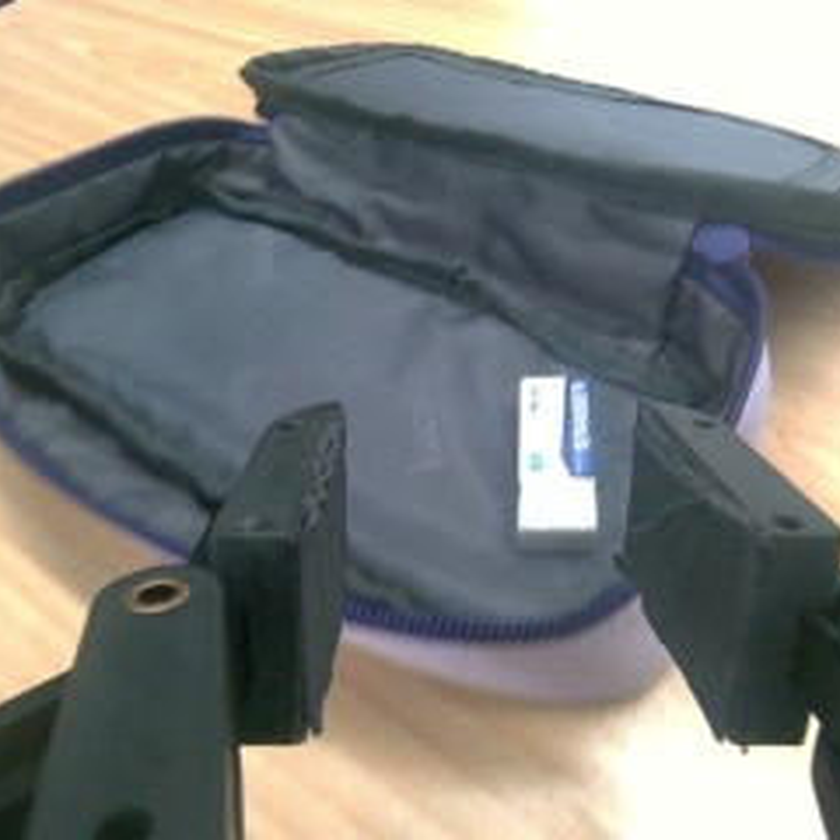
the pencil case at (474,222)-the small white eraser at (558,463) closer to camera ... The small white eraser.
